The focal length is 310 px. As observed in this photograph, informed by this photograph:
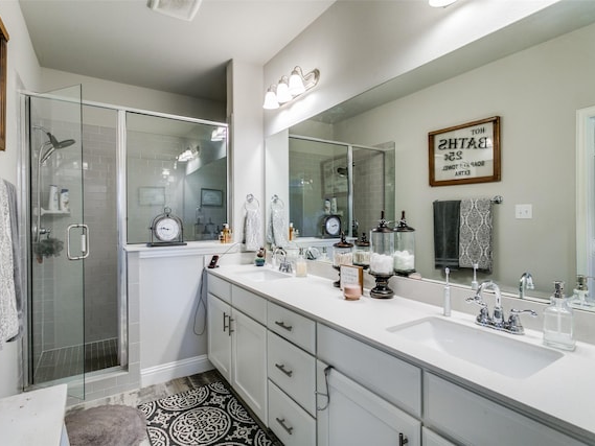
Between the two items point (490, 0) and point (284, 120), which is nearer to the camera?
point (490, 0)

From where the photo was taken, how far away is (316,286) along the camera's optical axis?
6.09 ft

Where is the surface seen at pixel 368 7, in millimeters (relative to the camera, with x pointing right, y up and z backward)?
(400, 1221, -1756)

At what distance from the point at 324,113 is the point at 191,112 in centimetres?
205

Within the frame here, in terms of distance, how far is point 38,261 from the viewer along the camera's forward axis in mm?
1976

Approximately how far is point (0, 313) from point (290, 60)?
2.36 m

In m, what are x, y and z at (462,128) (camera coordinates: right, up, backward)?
(0.74, 0.42, -1.40)

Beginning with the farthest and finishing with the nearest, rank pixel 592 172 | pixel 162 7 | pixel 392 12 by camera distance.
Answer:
1. pixel 162 7
2. pixel 392 12
3. pixel 592 172

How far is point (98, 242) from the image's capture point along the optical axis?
9.60 feet

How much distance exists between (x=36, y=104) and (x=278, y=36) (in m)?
1.75

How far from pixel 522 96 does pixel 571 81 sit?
0.47ft

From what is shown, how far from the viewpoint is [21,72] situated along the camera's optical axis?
78.5 inches

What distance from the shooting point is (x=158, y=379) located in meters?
2.28

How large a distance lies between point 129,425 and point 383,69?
2.52 m

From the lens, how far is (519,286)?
1.20 metres

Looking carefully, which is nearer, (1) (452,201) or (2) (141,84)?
(1) (452,201)

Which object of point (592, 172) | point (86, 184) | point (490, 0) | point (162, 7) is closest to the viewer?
point (592, 172)

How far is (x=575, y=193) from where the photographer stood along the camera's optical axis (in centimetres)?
108

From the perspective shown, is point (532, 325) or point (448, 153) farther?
point (448, 153)

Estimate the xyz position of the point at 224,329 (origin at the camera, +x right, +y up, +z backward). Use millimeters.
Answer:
(-509, -738, -2107)

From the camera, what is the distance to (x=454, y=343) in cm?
119

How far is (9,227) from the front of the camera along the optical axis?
4.23ft

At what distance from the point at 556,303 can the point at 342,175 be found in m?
1.32
